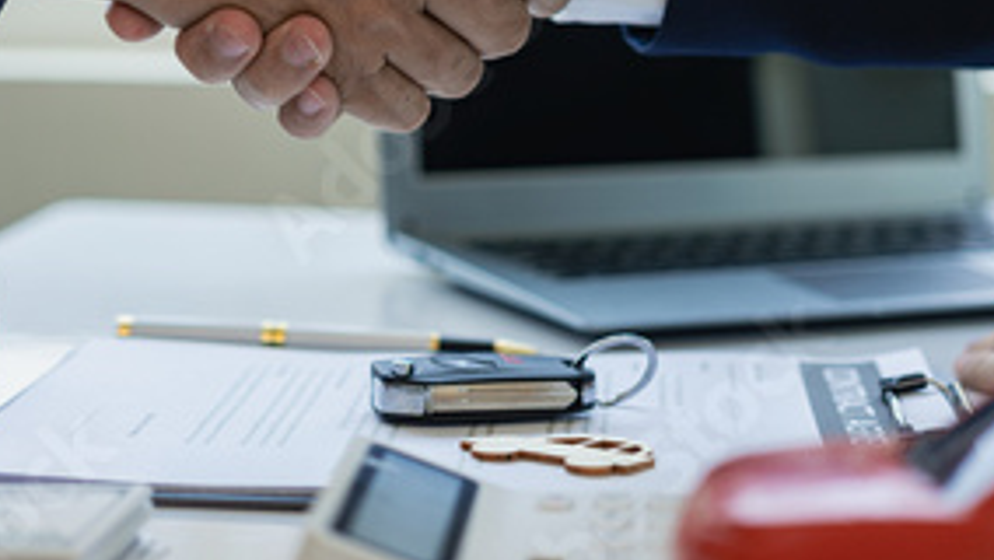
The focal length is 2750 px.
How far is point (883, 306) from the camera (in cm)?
109.9
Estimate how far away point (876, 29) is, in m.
0.97
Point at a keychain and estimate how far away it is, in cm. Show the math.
Location: (498, 383)
Edge pixels: (372, 393), (652, 372)
Apparent span = √((652 - 372)² + (393 - 372)²) = 281 px
Actual span ≈ 8.9 cm
Depth = focal length × actual span / apparent span = 2750 × 8.9 / 281 = 87.1 cm
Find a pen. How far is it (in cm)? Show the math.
Location: (306, 337)
Edge pixels: (117, 327), (533, 348)
Apparent span = √((533 - 117)² + (348 - 327)²) = 417 px
Actual span ≈ 14.9 cm
Depth = focal length × actual span / apparent span = 2750 × 14.9 / 417 = 98.3 cm
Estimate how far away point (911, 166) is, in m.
1.34
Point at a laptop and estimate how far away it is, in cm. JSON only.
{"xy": [719, 194], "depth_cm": 129.6}
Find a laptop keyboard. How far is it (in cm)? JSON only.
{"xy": [757, 246], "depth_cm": 122.0}
